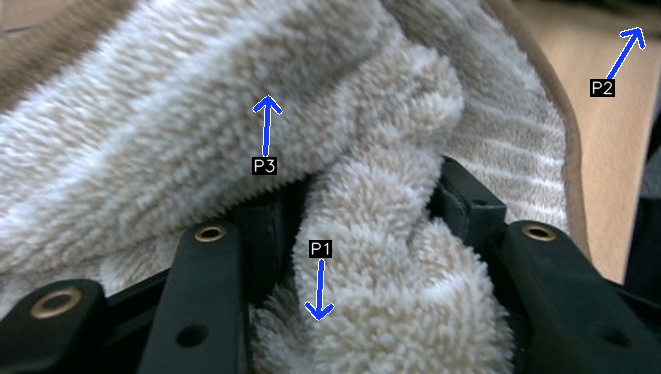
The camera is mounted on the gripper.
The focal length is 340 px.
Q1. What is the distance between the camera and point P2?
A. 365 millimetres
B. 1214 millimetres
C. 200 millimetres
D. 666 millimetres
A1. C

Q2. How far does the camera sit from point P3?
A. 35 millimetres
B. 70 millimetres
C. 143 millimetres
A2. B

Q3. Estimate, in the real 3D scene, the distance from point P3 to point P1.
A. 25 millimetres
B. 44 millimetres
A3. B

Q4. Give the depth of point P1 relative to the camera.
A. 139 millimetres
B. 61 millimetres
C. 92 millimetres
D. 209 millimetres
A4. B

